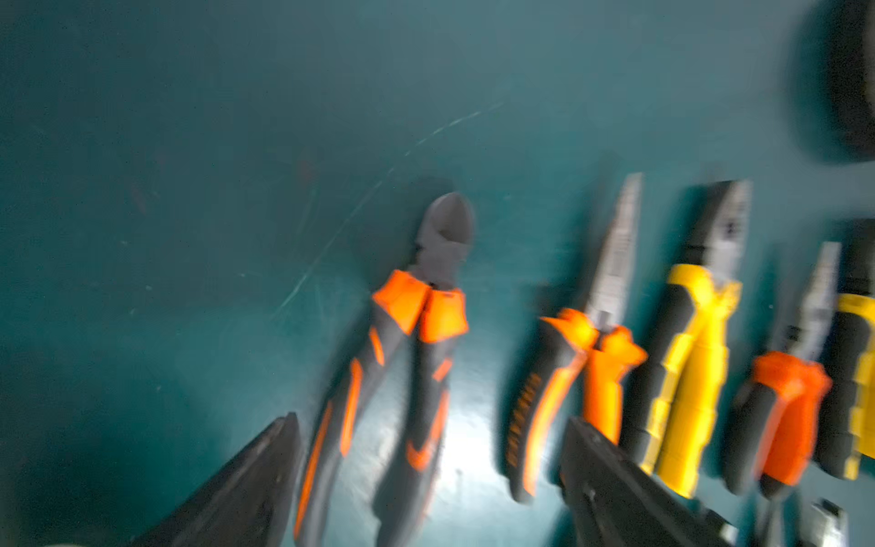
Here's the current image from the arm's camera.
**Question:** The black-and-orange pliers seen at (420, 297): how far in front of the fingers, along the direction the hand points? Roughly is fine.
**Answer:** 5cm.

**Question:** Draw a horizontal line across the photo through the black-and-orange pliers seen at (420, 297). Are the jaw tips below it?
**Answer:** Yes.

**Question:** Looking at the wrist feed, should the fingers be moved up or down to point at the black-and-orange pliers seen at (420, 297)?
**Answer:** Up.

